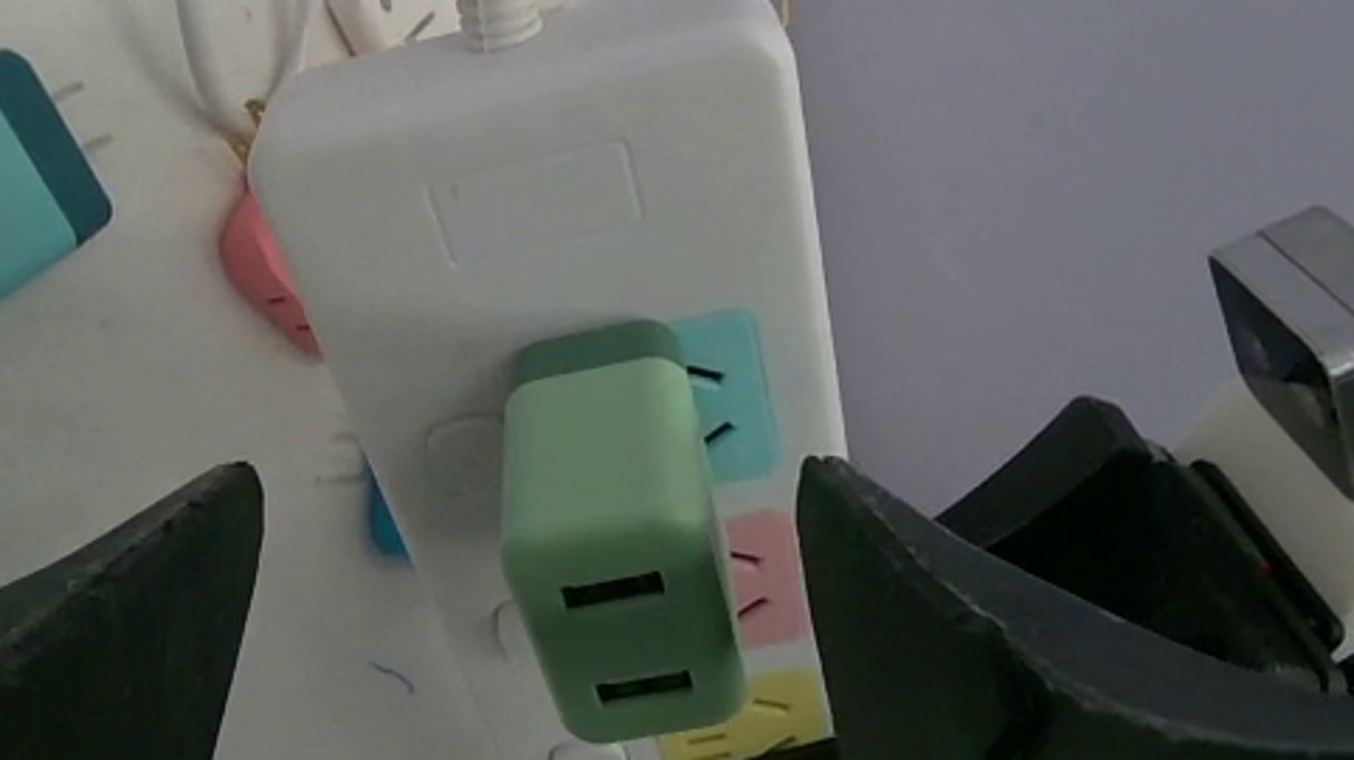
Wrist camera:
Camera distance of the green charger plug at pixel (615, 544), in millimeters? 131 mm.
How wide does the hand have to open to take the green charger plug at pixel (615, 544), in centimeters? 2.6 cm.
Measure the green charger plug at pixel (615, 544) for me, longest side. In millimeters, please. 56 mm.
